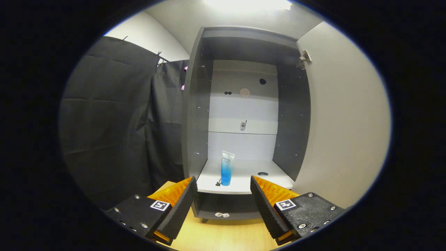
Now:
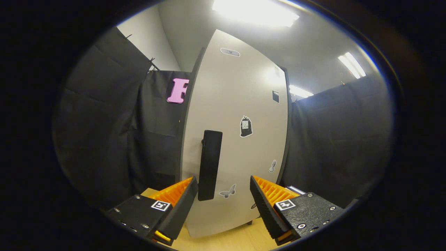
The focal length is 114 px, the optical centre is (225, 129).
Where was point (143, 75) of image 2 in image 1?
[153, 69]
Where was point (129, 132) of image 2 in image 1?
[146, 125]
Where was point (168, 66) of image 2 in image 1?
[177, 56]
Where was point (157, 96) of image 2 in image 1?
[170, 86]
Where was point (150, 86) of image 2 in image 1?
[162, 78]
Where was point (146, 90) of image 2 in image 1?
[158, 82]
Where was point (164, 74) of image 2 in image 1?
[175, 64]
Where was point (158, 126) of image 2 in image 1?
[175, 115]
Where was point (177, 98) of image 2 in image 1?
hidden
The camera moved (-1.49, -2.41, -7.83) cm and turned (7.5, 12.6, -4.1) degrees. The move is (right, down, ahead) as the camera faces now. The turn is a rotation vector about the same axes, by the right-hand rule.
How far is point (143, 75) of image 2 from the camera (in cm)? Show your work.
Same point in image 1: (153, 69)
Lens distortion: too large to triangulate
Depth ≈ 80.2 cm
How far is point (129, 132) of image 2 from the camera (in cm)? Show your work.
Same point in image 1: (146, 125)
Lens distortion: too large to triangulate
Depth ≈ 69.3 cm
